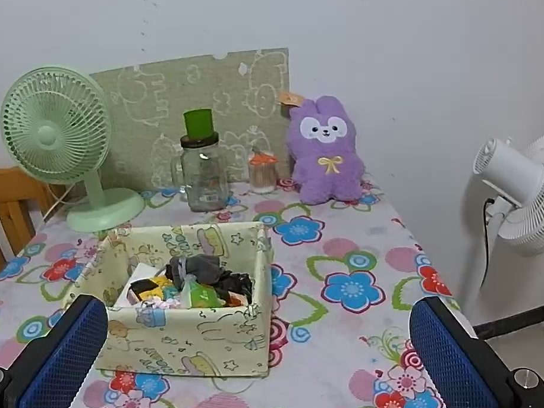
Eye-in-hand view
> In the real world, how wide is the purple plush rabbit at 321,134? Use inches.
4.7 in
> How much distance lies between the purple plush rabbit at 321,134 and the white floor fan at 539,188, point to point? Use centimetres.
49.5 cm
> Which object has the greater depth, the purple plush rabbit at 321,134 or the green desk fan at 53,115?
the purple plush rabbit
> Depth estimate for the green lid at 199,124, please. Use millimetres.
636 mm
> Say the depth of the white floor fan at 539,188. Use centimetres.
61.1 cm
